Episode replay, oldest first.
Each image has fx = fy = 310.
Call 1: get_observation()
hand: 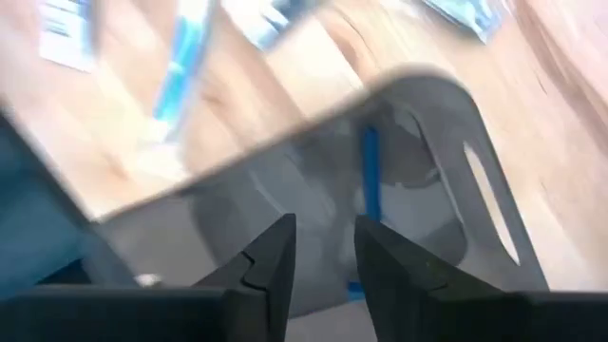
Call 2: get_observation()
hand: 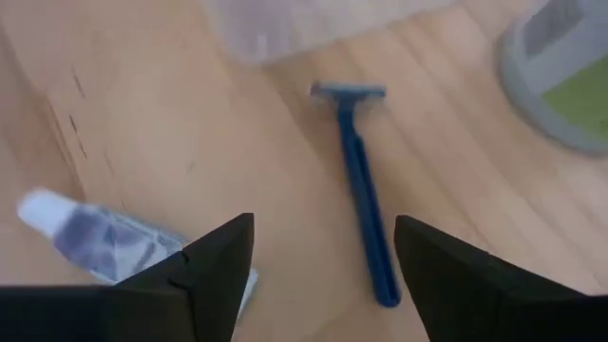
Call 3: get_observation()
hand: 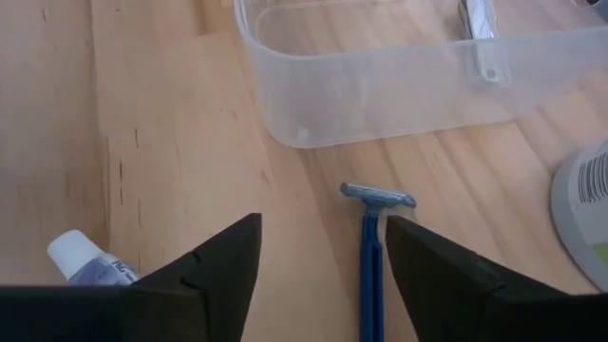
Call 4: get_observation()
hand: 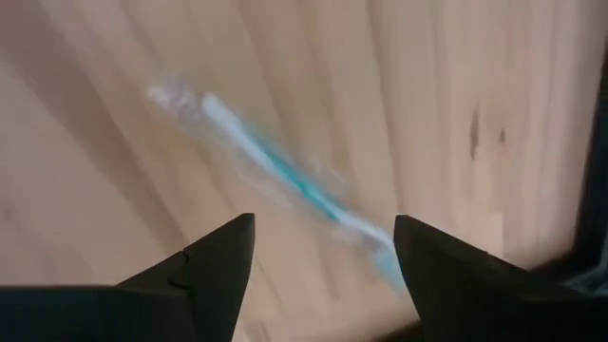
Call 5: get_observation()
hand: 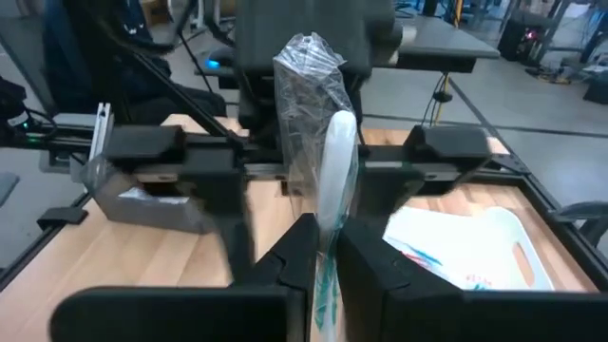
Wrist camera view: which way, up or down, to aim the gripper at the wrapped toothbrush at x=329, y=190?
up

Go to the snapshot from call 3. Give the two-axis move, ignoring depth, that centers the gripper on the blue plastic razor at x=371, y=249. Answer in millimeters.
right: 26 mm / down: 37 mm

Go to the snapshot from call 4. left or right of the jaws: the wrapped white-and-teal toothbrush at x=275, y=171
left

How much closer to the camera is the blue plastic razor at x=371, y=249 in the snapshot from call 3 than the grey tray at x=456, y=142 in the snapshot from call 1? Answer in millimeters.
29 mm

